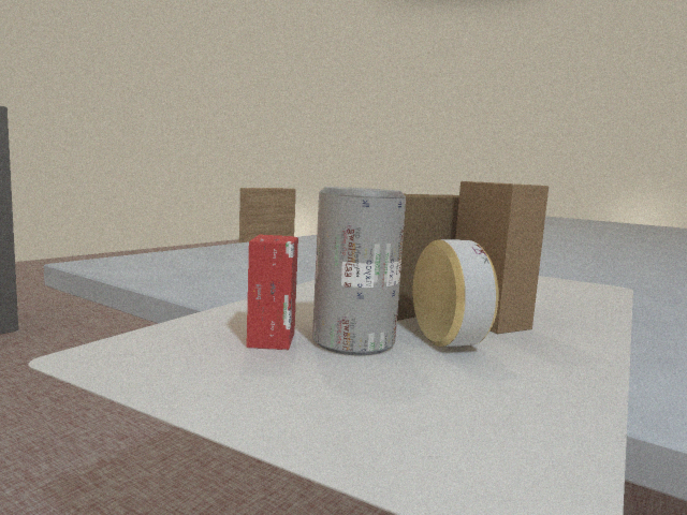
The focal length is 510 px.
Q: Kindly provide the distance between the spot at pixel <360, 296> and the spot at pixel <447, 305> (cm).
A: 6.9
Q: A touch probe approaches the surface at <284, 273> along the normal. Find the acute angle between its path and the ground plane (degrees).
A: 0
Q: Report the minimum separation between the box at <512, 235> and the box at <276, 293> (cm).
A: 16.9
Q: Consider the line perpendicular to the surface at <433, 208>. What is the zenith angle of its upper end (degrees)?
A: 90
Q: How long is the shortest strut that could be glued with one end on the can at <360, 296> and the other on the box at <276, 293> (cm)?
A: 1.6
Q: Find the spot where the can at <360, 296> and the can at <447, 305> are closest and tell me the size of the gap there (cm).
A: 2.7
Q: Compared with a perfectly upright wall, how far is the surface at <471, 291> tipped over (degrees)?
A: 15
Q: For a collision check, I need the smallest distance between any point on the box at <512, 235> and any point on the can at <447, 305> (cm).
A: 3.4
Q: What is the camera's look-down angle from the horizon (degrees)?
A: 9
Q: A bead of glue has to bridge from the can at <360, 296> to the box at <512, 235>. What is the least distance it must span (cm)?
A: 10.0
